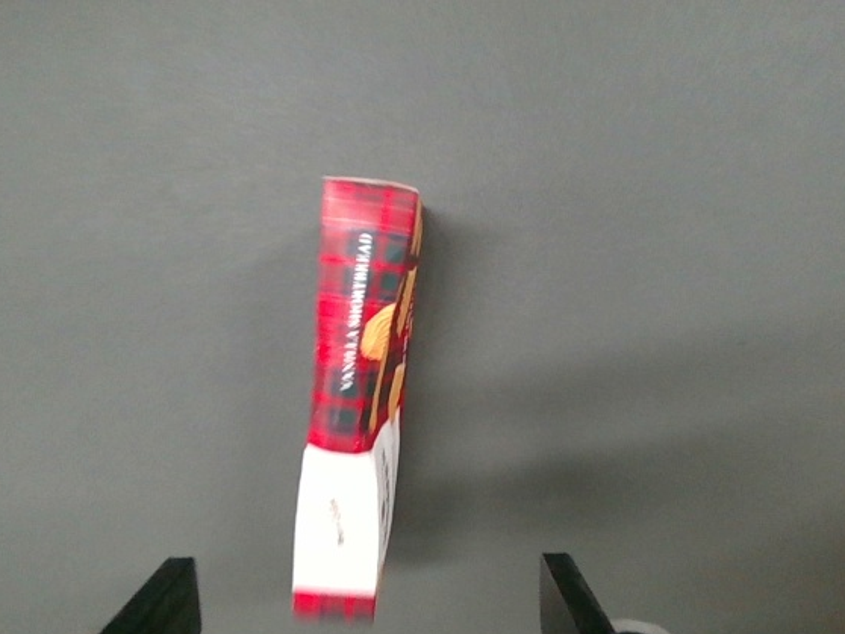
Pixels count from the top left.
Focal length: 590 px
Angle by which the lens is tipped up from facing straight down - 5 degrees
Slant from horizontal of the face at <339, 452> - 6 degrees
